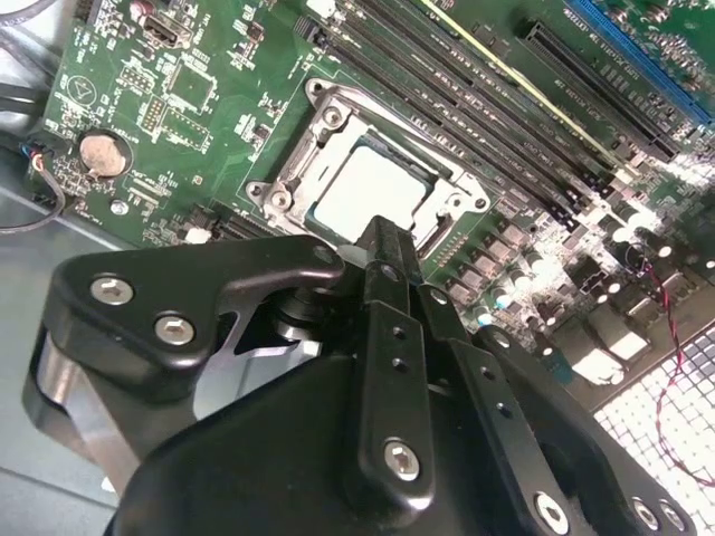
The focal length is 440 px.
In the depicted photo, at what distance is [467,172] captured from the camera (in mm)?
210

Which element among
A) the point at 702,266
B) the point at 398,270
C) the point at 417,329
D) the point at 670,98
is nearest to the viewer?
the point at 417,329

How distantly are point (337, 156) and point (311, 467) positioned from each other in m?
0.157

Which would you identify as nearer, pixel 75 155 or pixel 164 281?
pixel 164 281

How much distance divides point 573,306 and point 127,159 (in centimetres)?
24.6

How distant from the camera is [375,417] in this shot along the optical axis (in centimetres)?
6.8

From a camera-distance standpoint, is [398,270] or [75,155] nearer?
[398,270]

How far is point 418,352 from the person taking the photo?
0.292 feet

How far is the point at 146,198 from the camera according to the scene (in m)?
0.219

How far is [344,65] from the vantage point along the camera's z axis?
0.187 metres

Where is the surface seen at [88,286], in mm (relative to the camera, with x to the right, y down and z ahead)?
(-42, 3, 69)

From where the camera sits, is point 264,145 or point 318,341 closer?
point 318,341

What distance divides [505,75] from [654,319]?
0.154m

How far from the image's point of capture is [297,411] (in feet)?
0.236

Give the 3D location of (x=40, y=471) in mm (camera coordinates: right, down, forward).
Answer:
(-98, 64, 136)

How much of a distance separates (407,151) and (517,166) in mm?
55

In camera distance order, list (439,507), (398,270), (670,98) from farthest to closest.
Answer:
(670,98), (398,270), (439,507)

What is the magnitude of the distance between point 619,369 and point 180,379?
0.240m

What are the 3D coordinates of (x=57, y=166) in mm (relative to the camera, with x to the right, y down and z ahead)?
(-144, -48, 212)

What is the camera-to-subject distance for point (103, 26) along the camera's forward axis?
18.1 centimetres

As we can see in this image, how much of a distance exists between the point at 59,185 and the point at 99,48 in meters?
0.064

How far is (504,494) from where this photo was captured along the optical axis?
0.066 metres

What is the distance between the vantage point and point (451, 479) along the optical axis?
7.2 centimetres
